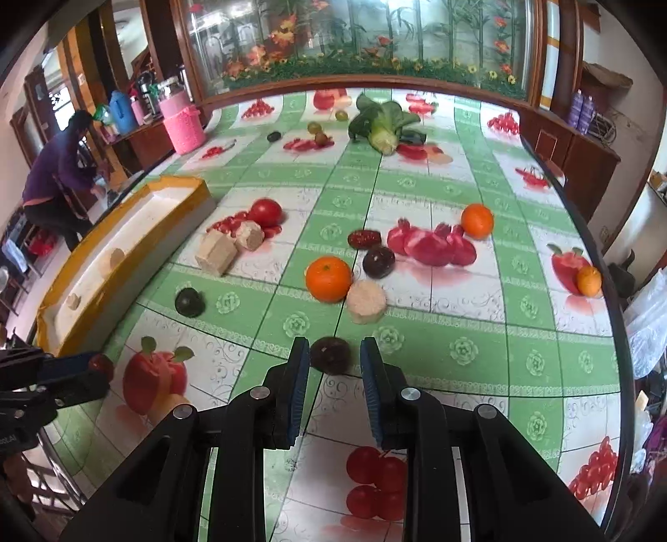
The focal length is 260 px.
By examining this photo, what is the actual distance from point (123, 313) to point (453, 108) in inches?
25.30

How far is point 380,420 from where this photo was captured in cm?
7.0

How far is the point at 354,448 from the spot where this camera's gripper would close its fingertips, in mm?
68

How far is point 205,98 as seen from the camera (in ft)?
3.571

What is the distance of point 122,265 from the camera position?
7.40 inches

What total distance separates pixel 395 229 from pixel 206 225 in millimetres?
215

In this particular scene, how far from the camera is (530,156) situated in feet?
1.105

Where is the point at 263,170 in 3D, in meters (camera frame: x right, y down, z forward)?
(-0.098, -0.157, 0.341)

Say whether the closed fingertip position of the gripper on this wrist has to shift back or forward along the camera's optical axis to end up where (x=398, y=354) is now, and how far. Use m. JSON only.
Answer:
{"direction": "forward", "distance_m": 0.039}

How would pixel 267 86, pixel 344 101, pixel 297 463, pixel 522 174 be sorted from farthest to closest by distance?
pixel 267 86, pixel 344 101, pixel 522 174, pixel 297 463

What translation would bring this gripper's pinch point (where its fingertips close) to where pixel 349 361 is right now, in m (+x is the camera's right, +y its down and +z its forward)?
(0.011, 0.018, 0.034)

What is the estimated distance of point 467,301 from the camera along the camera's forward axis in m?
0.186

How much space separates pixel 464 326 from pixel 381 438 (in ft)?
0.451

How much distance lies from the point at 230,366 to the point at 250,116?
597mm

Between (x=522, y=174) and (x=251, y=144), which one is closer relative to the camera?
(x=522, y=174)

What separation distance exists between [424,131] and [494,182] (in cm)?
18.5

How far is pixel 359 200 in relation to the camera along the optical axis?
27.3 cm

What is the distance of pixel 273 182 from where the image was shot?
0.314 meters

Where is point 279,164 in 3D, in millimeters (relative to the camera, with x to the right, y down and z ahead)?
(-77, -168, 346)

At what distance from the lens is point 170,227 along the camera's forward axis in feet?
0.769

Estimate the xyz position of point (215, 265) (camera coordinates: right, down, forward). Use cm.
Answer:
(-10.2, -1.1, 21.2)

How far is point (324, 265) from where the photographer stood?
18.6 cm

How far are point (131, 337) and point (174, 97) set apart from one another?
476 mm

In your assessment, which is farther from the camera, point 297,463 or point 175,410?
point 297,463

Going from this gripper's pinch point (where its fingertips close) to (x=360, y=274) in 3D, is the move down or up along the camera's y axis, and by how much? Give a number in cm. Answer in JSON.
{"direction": "up", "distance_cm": 4.0}

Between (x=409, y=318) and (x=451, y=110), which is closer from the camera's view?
(x=409, y=318)

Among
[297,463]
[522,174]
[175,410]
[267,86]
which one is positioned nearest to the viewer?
[175,410]
